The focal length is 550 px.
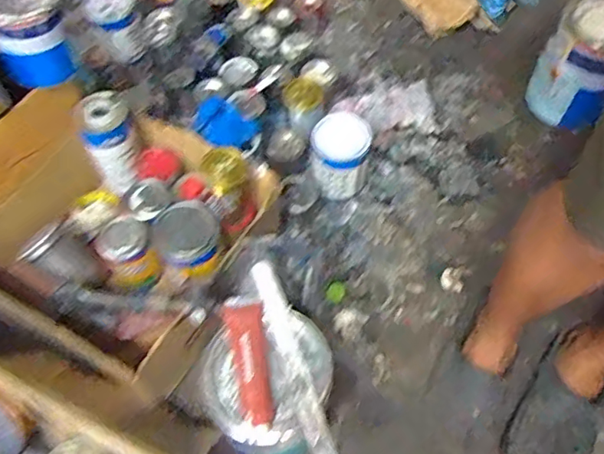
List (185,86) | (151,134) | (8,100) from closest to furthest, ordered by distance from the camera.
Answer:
(8,100)
(151,134)
(185,86)

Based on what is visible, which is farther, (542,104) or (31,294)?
(542,104)

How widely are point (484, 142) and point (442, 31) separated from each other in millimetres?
308

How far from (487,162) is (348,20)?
1.564 ft

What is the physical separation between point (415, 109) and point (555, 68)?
272mm

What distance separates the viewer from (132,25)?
1.151m

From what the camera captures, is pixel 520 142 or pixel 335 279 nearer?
pixel 335 279

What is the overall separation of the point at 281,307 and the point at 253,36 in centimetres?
69.5

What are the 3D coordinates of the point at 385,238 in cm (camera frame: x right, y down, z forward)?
(15.5, 2.0, 100.6)

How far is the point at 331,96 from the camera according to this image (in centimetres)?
112.9

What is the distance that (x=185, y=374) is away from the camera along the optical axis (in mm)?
878

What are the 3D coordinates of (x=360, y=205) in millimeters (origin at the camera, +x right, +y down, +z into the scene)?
(112, -40, 1038)

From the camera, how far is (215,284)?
0.754m

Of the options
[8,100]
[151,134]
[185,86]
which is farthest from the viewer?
[185,86]

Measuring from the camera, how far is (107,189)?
1.005 meters

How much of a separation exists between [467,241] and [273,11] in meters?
0.669

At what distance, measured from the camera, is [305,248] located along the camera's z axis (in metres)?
0.996

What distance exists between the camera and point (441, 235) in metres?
1.008

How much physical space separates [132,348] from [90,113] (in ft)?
1.273

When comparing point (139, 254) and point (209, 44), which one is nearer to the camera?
point (139, 254)

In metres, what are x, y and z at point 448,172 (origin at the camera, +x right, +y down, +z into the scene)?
(0.290, -0.107, 1.081)

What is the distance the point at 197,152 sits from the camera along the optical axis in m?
0.973

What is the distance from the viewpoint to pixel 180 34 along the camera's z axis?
3.758ft
